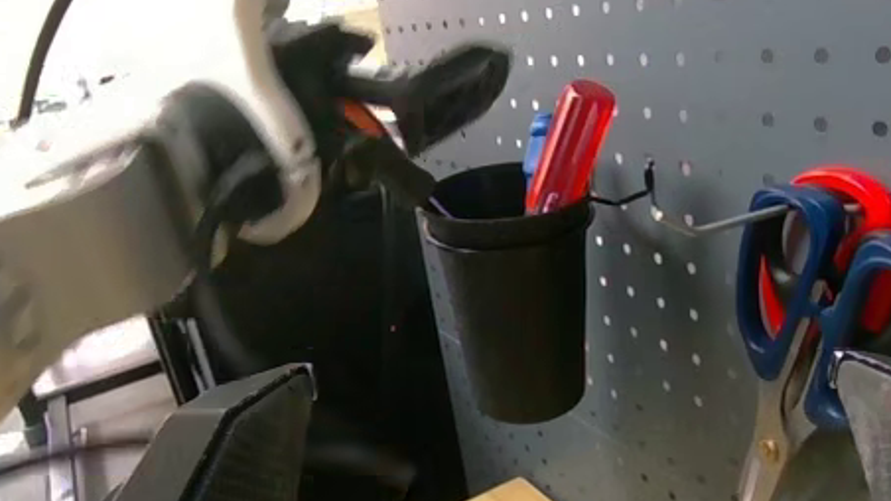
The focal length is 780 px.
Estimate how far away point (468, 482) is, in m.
0.774
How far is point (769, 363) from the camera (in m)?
0.304
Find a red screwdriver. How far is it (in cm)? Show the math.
Location: (574, 141)
Edge pixels: (551, 212), (593, 81)
Size in the image = √((593 − 551)² + (212 − 81)²) = 138 px
Real size ≈ 5.9 cm
Depth = focal length × real size ÷ size in the image = 780 × 5.9 ÷ 138 = 33.3 cm
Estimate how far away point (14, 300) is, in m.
0.194
